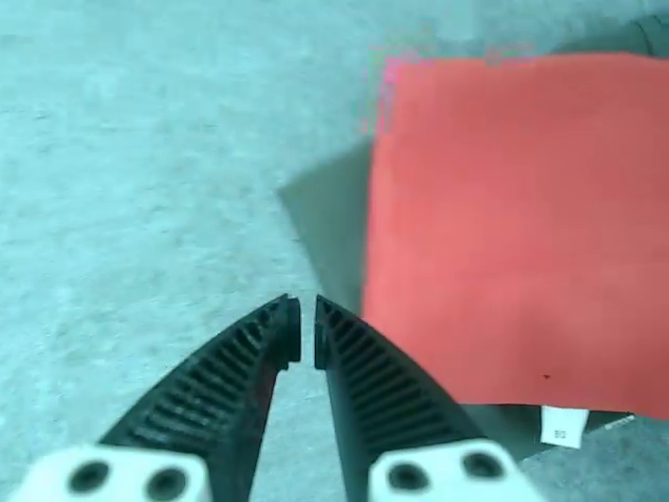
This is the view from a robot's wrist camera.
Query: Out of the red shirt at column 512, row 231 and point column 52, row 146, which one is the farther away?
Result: point column 52, row 146
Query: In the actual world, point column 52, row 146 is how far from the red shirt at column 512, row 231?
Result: 23.4 centimeters
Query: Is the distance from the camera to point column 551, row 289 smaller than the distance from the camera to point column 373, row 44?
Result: yep
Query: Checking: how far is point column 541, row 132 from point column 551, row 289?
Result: 6.0 centimeters
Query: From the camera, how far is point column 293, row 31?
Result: 22.9 centimeters
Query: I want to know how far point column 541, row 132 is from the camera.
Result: 18.4 centimeters
